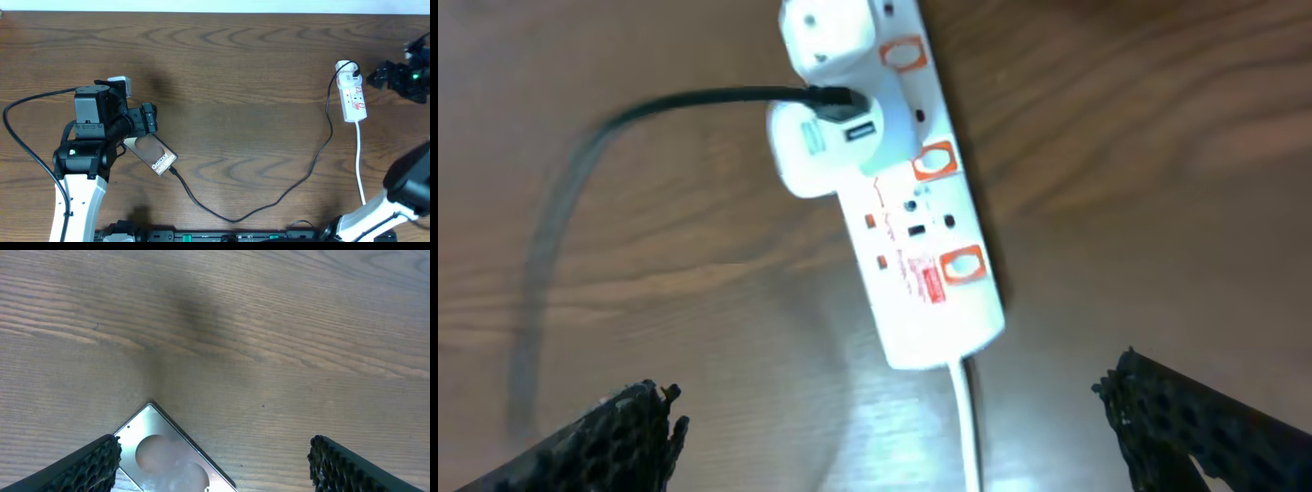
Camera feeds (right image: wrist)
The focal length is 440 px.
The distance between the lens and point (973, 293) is 22.5 centimeters.
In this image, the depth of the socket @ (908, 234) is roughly 22.9 centimeters.
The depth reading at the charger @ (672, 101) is 28.6 centimeters.
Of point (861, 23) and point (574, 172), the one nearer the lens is point (861, 23).
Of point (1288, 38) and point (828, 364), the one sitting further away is point (828, 364).
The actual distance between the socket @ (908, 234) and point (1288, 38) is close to 19.2 centimeters.
